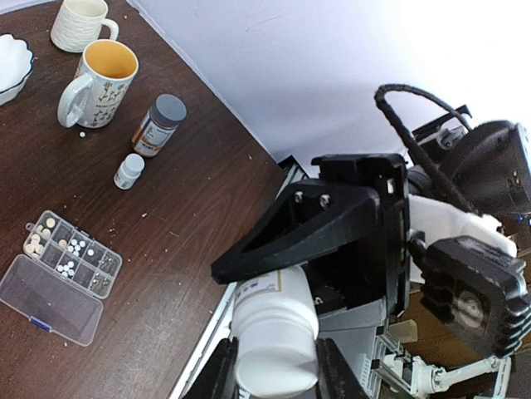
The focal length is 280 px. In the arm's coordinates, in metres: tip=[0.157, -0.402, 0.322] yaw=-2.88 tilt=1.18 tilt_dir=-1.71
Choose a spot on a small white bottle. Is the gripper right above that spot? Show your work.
Small white bottle: at (129, 170)
Going straight down, the gripper lands at: (276, 353)
Offset right in the image ≈ -0.041 m
Offset up in the image ≈ 0.229 m
Image right, in the arm's axes = (cos(yaw), sin(yaw)) = (cos(-2.88), sin(-2.88)) = (-0.966, -0.259)
Image up, in the arm's axes = (-sin(yaw), cos(yaw)) = (0.259, -0.966)
Move = offset right × image right + offset up × image up = -0.041 × (-0.966, -0.259) + 0.229 × (0.259, -0.966) = (0.099, -0.211) m
Target = tip + move = (0.157, -0.402) + (0.099, -0.211) = (0.256, -0.613) m
Length of the move = √(0.099² + (-0.211)²) = 0.233 m
Lined up (within 0.02 m)? 0.233 ≥ 0.02, so no
